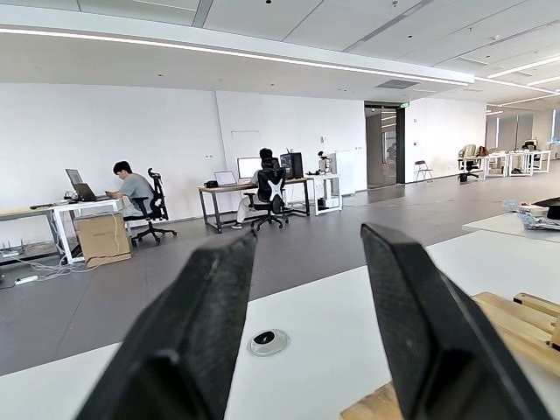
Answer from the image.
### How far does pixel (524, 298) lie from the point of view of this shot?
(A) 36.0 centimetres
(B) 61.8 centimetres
A

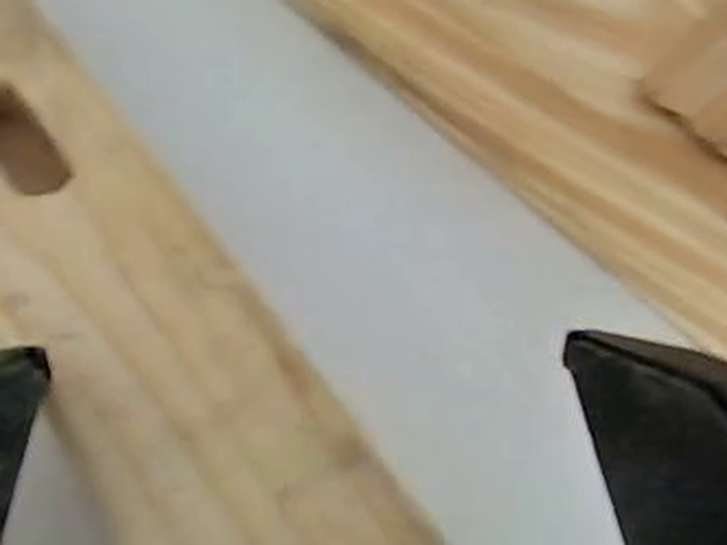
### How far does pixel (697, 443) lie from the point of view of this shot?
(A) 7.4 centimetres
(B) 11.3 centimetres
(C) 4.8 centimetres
A

